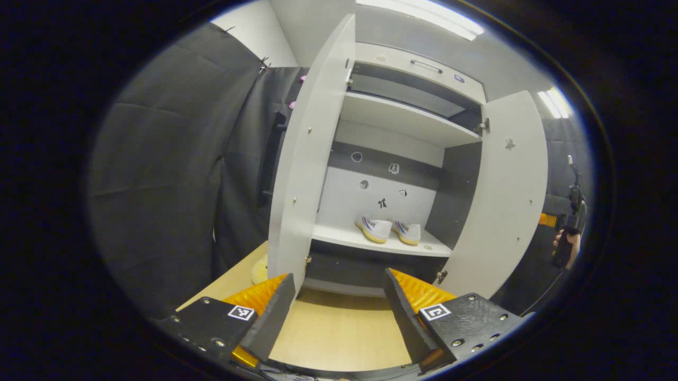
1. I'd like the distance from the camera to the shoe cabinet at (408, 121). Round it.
About 51 centimeters
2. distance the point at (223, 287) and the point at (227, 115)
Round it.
About 97 centimeters
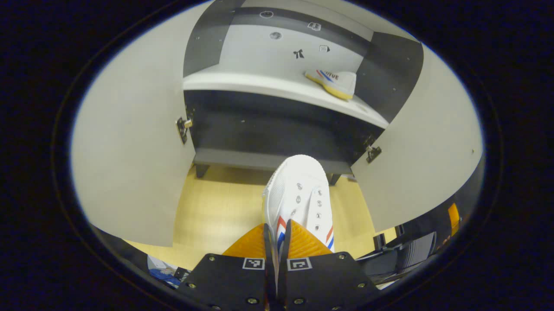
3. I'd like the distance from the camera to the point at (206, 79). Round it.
About 15 centimeters
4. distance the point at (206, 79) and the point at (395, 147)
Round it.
About 39 centimeters
